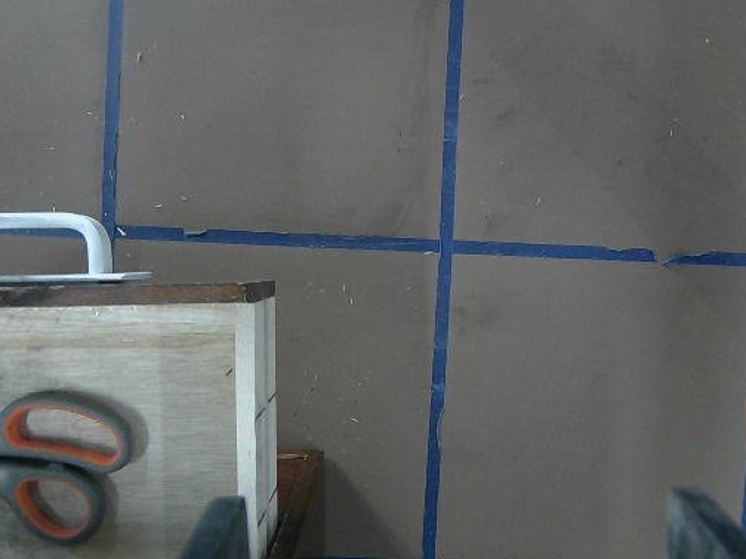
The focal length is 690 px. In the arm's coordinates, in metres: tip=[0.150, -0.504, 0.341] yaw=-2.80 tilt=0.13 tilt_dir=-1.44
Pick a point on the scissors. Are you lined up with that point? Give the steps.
Scissors: at (28, 466)
Spot straight below the gripper: (410, 350)
Offset right in the picture ≈ -0.196 m
Offset up in the picture ≈ -0.038 m
Picture right, in the arm's axes = (cos(yaw), sin(yaw)) = (cos(-2.80), sin(-2.80)) = (-0.942, -0.335)
Picture up, in the arm's axes = (-sin(yaw), cos(yaw)) = (0.335, -0.942)
Move = offset right × picture right + offset up × picture up = -0.196 × (-0.942, -0.335) + (-0.038) × (0.335, -0.942) = (0.172, 0.101) m
New position = tip + move = (0.150, -0.504) + (0.172, 0.101) = (0.322, -0.403) m
Length of the move = √(0.172² + 0.101²) = 0.199 m
Lined up (within 0.02 m)? 0.199 ≥ 0.02, so no
